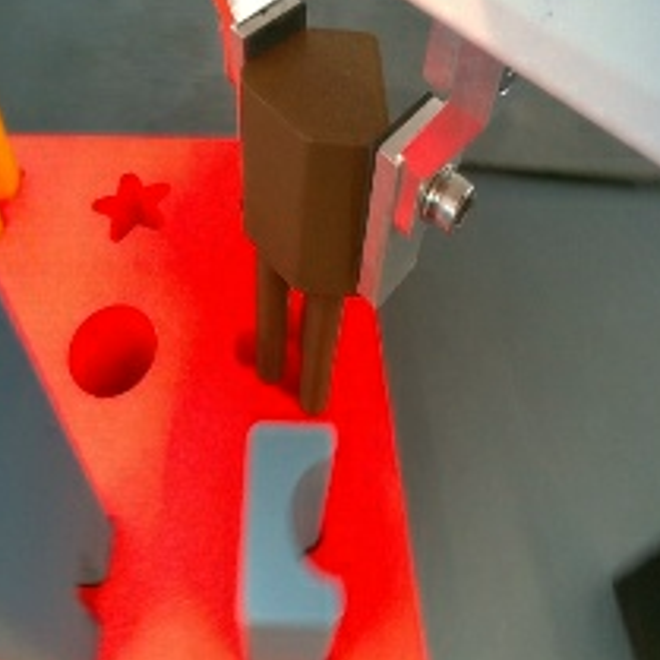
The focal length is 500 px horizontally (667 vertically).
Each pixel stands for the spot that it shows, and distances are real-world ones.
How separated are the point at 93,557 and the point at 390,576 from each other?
0.096m

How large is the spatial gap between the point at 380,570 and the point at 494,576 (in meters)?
0.081

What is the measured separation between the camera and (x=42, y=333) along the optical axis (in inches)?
7.79

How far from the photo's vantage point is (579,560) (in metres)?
0.234

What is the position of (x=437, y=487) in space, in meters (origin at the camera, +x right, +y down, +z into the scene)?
(0.051, 0.056, 0.242)

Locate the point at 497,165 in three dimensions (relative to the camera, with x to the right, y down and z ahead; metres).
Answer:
(0.116, -0.086, 0.353)

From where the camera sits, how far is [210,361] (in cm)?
20.1

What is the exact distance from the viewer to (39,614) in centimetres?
11.1

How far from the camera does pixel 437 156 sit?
0.345ft

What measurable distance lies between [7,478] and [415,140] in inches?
3.94

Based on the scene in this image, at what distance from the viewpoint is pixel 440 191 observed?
0.345 ft

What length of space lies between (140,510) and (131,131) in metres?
0.224

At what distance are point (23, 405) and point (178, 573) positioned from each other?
0.259ft

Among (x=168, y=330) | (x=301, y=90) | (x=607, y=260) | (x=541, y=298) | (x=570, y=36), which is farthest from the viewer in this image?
(x=607, y=260)

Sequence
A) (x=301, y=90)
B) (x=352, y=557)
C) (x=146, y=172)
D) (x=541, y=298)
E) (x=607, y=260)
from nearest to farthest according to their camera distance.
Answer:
(x=301, y=90), (x=352, y=557), (x=146, y=172), (x=541, y=298), (x=607, y=260)

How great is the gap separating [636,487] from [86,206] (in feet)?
0.951

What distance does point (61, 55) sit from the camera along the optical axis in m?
0.310

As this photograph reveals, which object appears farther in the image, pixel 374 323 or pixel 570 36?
pixel 374 323

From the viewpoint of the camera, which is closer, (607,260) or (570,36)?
(570,36)

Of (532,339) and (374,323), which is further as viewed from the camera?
(532,339)

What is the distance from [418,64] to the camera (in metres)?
0.335

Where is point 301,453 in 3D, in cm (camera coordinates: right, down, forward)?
(-0.8, 2.5, 13.3)

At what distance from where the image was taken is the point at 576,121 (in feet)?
1.152
